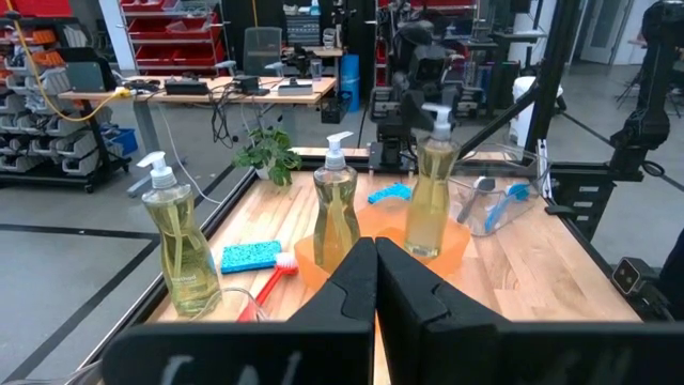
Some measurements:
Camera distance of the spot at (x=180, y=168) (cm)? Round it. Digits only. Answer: 304
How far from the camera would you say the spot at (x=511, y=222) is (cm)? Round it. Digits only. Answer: 73
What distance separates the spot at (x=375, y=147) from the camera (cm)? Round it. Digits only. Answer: 103
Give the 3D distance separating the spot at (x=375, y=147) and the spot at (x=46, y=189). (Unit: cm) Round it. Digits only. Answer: 301
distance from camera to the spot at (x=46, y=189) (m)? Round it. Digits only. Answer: 2.74
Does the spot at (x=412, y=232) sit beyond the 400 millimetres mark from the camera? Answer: yes
